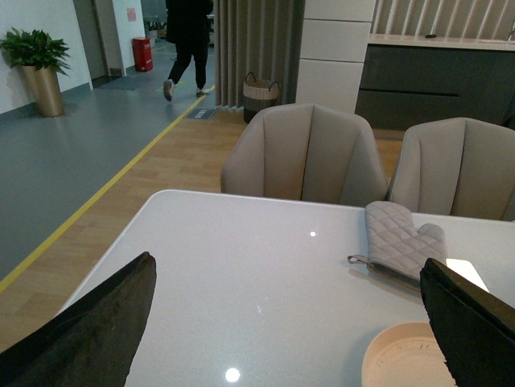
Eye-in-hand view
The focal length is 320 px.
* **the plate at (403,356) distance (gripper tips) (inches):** 17.4
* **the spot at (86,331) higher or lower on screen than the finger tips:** lower
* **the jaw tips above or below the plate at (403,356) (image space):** above
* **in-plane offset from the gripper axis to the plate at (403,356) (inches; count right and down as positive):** [7.7, 13.6]
